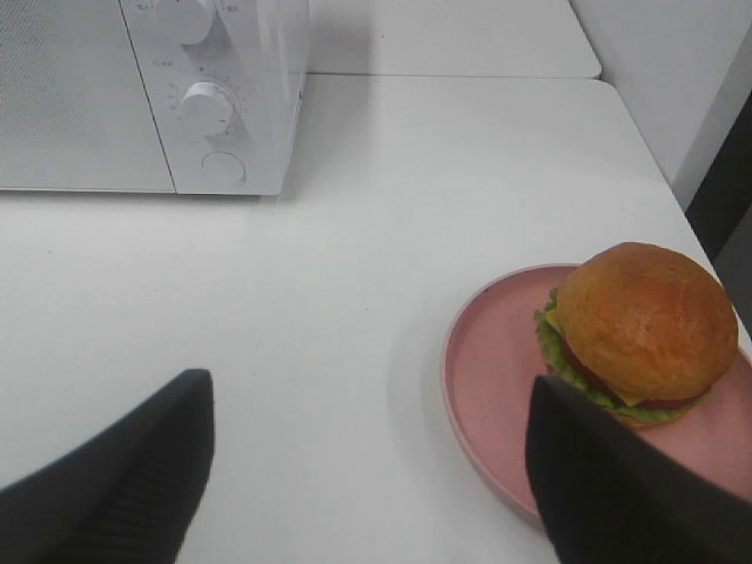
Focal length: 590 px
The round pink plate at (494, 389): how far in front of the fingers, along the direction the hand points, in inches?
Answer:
~8.9in
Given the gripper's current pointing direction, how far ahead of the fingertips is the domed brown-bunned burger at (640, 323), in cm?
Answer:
~18.2cm
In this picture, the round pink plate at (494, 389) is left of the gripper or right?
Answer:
Right
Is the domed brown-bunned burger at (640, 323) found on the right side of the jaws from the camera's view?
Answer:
Yep
